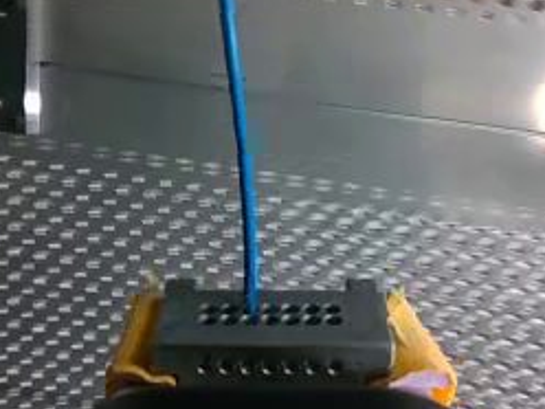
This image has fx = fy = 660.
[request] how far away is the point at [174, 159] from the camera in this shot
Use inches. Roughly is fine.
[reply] approx. 19 in
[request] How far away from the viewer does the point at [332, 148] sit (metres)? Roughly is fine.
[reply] approx. 0.46 m
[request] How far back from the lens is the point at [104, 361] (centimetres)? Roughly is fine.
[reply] approx. 51 cm
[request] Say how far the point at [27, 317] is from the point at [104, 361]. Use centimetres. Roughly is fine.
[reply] approx. 7 cm
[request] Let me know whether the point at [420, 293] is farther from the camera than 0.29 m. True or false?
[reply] true
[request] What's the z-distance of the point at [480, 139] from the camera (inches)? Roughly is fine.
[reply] approx. 18 in
